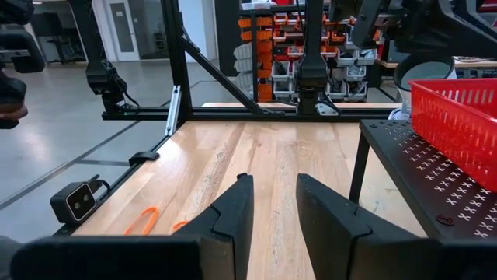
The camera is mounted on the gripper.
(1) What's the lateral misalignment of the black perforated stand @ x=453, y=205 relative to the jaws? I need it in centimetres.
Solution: right by 13.6 cm
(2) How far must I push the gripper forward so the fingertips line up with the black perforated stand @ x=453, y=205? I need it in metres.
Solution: about 0.057 m
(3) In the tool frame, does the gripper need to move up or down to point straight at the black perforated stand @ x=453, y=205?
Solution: down
